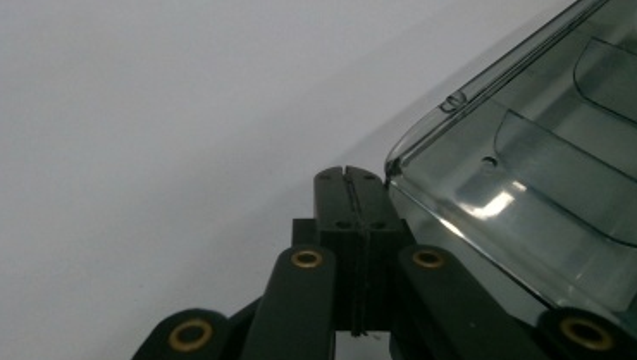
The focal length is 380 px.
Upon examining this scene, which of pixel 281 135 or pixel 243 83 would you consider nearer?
pixel 281 135

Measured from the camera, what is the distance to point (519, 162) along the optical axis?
14.5 cm

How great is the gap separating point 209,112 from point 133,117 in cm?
3.4

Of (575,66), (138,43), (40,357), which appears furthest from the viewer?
(138,43)

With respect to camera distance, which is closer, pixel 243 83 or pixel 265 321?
pixel 265 321

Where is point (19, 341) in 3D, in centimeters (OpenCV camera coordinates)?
(-9.1, 4.9, 11.0)

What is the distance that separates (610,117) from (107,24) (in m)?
0.257

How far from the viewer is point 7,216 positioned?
0.447 ft

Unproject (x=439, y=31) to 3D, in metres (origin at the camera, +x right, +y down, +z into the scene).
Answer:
(0.064, -0.078, 0.198)

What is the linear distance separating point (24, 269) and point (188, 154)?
6.9 cm

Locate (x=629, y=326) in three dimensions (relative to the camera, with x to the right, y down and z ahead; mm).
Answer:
(73, 35, 90)

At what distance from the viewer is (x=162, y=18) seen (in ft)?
0.701

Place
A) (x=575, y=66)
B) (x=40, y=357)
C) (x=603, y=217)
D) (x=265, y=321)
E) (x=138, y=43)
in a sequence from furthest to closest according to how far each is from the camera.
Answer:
(x=138, y=43), (x=575, y=66), (x=603, y=217), (x=40, y=357), (x=265, y=321)

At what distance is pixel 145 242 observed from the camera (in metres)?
0.129

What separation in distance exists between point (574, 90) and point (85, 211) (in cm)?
20.9

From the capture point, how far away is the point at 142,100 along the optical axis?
0.564ft

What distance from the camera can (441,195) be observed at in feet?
0.405

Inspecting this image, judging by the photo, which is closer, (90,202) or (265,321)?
(265,321)

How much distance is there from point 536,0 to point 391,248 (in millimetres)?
207

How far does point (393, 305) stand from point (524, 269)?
44mm

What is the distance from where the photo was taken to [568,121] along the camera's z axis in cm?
15.7

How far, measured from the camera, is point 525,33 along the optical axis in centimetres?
19.5

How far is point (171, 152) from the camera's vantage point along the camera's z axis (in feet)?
0.502
